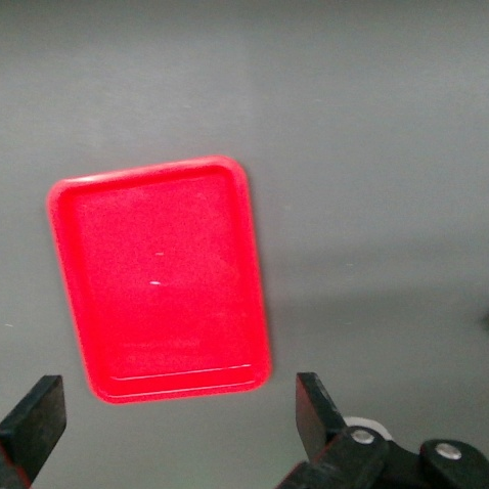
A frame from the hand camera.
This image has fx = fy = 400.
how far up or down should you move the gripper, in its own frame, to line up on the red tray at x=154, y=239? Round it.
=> The gripper should go 0.04 m up.
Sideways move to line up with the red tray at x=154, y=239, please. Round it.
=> Should be 0.06 m to the left.
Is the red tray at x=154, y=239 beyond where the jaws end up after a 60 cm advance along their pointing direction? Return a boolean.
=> false
